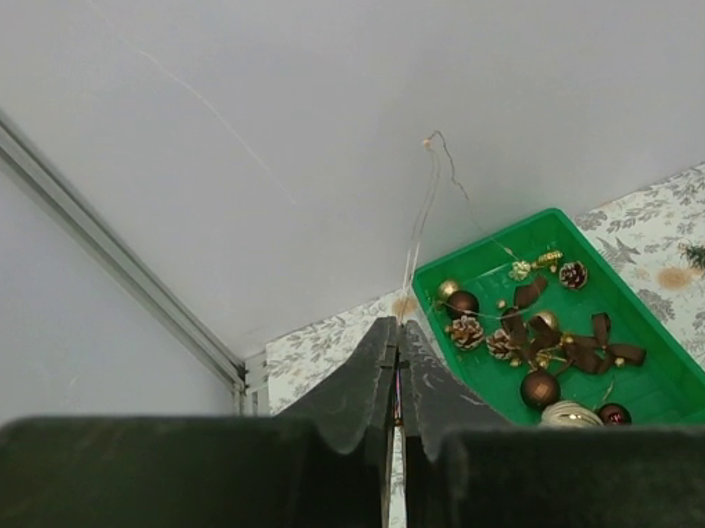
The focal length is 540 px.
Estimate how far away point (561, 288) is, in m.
0.770
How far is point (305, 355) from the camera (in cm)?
84.4
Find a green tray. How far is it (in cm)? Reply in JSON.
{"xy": [668, 391], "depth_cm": 62.5}
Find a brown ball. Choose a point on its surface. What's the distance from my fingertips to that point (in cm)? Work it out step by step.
Where the fingertips would meet: pixel (396, 329), depth ≈ 14.9 cm
Brown ball: pixel (542, 391), depth ≈ 63.5 cm
Forward = object depth − fingertip depth = 63.5 − 14.9 = 48.6 cm
Right of the fingertips ≈ 16.5 cm
Down from the fingertips ≈ 13.7 cm
Total distance = √(forward² + right² + down²) = √(48.6² + 16.5² + 13.7²) = 53.1 cm
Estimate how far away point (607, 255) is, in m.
0.791
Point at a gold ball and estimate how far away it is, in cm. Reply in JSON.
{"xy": [449, 287], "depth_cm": 79.9}
